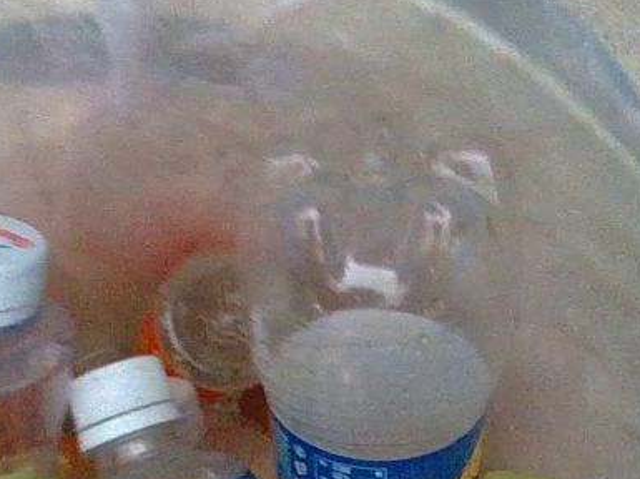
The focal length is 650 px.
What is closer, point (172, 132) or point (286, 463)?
point (286, 463)

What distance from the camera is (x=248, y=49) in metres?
0.16

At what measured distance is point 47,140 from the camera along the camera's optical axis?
19.7cm

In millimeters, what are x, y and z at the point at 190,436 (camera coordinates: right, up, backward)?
(-37, -57, -183)

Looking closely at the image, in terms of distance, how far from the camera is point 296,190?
0.14m

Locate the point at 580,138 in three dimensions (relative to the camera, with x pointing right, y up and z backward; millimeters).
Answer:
(48, 18, -126)

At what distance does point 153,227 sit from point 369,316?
0.441ft

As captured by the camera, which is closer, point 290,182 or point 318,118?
point 290,182

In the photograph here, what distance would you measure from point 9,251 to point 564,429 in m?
0.14

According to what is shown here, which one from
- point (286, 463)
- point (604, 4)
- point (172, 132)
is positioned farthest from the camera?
point (604, 4)

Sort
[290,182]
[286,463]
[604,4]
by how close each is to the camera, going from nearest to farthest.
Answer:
[290,182], [286,463], [604,4]

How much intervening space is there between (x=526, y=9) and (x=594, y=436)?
0.10m

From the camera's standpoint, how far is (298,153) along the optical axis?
0.14 meters

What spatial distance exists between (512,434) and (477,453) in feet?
0.10

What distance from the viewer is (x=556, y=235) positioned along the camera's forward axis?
0.474 ft

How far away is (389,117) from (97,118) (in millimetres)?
91

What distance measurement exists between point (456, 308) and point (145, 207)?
135 mm

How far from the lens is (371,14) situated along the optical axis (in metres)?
0.14

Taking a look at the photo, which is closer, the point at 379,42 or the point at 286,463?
the point at 379,42

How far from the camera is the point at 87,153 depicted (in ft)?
0.68

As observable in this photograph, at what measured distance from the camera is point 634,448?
141mm

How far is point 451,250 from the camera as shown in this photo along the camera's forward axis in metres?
0.15

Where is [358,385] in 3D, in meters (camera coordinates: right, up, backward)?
(0.008, -0.033, -0.149)
